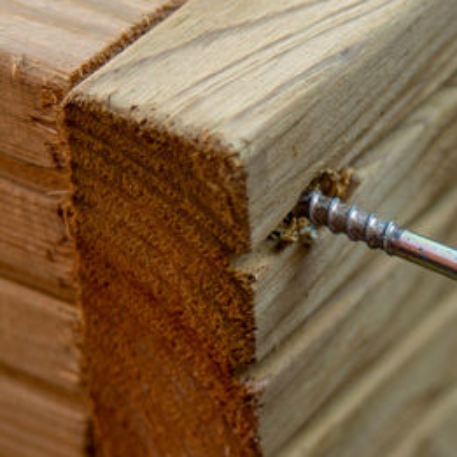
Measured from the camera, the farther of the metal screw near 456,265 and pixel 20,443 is pixel 20,443.
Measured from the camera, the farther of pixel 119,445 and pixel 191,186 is pixel 119,445.
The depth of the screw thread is 232 mm.
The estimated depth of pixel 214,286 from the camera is 230 mm.
